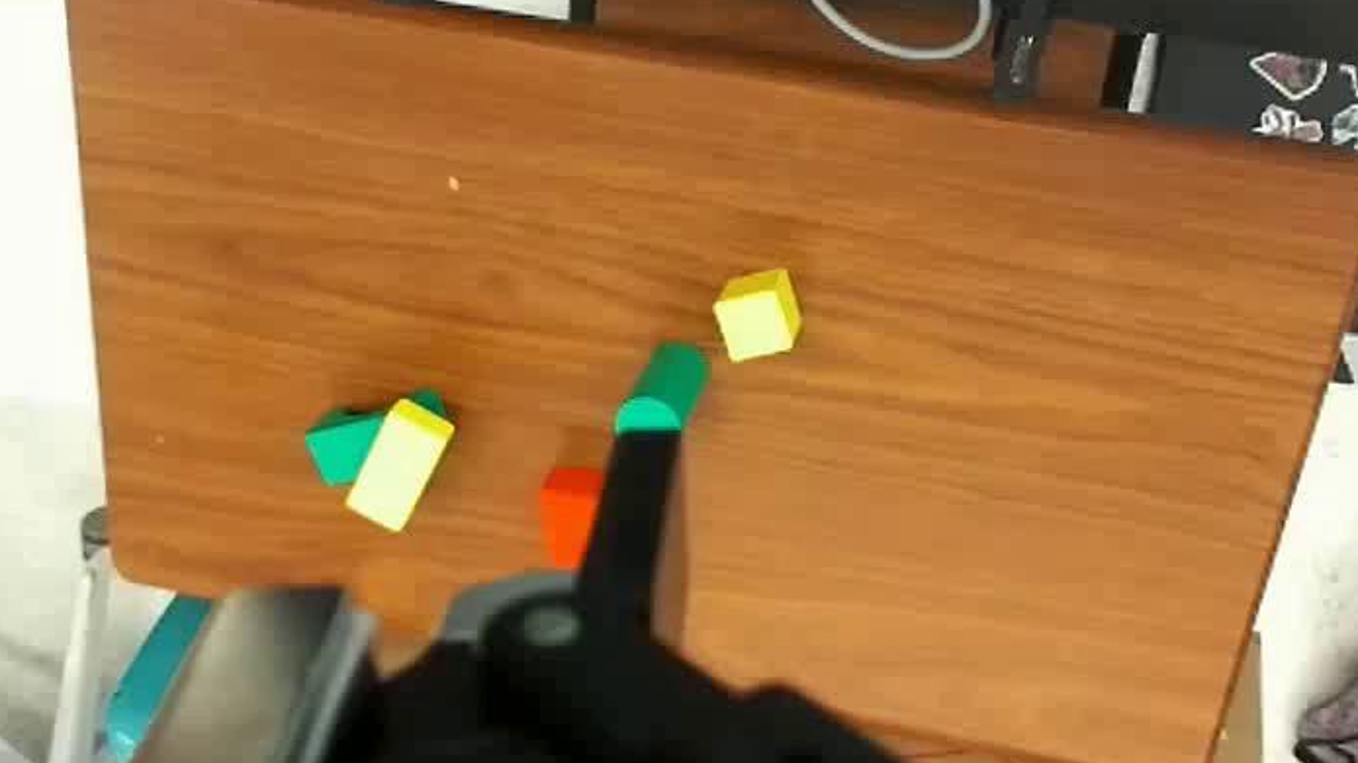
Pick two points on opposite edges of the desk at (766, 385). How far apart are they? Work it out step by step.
Real size ≈ 59.2 cm
Edges: (93, 270), (1293, 475)
Size in pixels = sqrt((1293 - 93)^2 + (475 - 270)^2) = 1217 px
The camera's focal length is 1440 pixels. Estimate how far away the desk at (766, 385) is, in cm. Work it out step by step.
Distance = focal length * real size / size in pixels = 1440 * 59.2 / 1217 = 70.0 cm
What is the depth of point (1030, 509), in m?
0.69
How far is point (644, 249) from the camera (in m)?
0.67
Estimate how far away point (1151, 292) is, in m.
0.64
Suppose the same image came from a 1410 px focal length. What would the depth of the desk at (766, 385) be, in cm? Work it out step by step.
Distance = focal length * real size / size in pixels = 1410 * 59.2 / 1217 = 68.6 cm
